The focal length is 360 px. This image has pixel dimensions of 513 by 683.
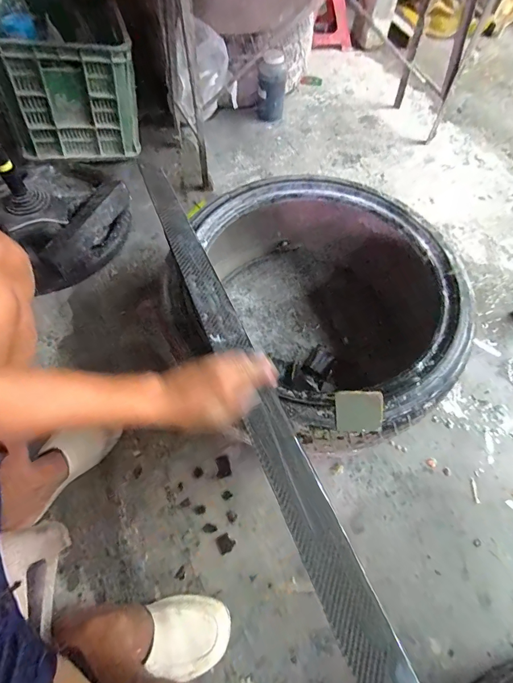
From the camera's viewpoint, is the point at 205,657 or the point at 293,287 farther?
the point at 293,287

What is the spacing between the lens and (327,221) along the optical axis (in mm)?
941

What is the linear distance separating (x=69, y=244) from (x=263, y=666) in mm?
951

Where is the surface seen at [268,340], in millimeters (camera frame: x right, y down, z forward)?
(28, -2, 868)

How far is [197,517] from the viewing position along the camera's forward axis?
679 mm

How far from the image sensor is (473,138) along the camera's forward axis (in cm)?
127.8

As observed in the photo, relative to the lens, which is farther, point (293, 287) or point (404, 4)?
point (404, 4)

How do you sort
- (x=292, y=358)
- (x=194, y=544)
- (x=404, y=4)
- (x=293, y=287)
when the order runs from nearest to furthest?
1. (x=194, y=544)
2. (x=292, y=358)
3. (x=293, y=287)
4. (x=404, y=4)

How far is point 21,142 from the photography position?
1021mm

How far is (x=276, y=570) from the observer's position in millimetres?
645

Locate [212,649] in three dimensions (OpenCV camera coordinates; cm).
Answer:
(-6.9, 48.3, 55.7)

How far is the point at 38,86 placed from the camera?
3.012 feet

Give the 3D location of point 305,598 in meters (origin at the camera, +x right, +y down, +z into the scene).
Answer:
(0.086, 0.450, 0.624)

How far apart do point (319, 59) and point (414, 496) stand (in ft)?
5.56

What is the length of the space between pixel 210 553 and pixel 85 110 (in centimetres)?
117.0

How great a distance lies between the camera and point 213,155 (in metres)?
1.19

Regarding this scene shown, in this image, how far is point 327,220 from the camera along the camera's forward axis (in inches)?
37.03

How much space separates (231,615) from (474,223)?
3.884ft

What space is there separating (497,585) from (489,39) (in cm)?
221.4

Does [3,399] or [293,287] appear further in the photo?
[293,287]

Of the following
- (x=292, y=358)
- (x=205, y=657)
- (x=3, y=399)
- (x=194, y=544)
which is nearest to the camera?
(x=3, y=399)

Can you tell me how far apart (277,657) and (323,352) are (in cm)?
56.4

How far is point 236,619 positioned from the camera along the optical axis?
2.003 feet
